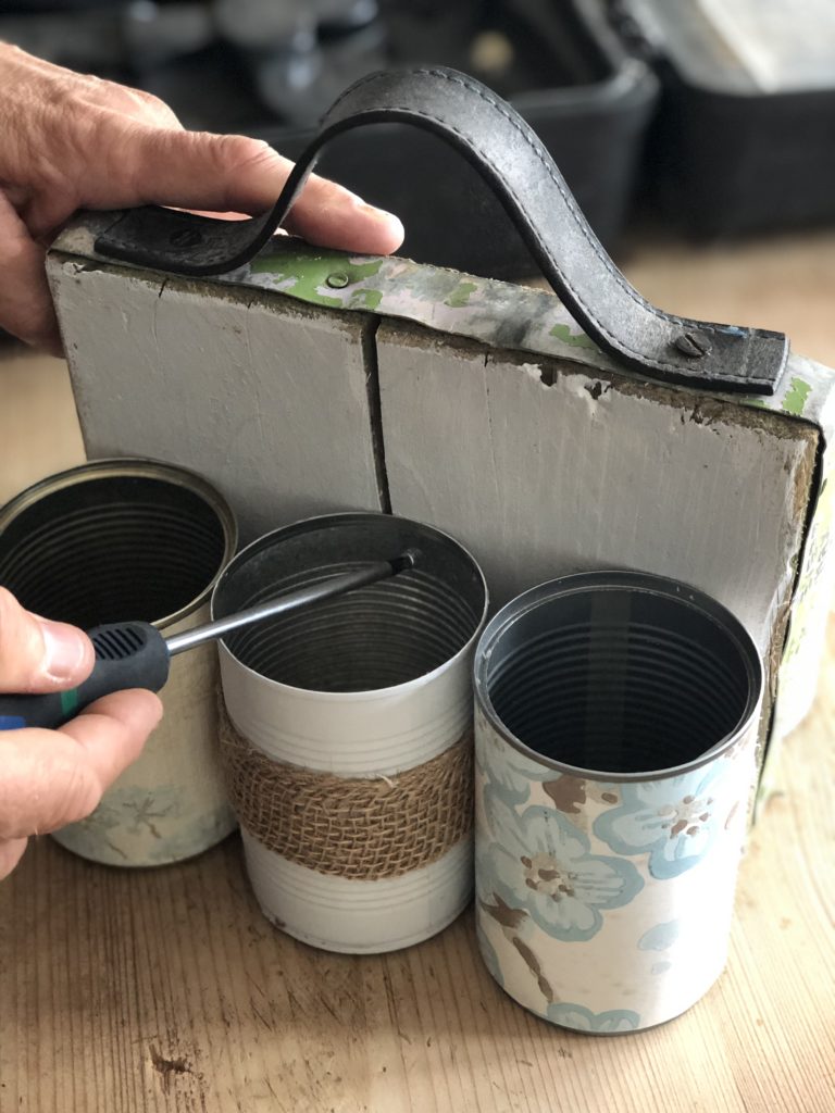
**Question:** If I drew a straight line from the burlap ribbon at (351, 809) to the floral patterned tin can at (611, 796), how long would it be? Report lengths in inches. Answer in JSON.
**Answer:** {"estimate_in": 3.4}

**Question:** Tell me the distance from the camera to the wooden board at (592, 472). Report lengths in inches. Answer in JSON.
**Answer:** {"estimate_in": 22.5}

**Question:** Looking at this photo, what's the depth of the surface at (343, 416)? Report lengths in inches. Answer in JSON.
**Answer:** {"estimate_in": 23.6}

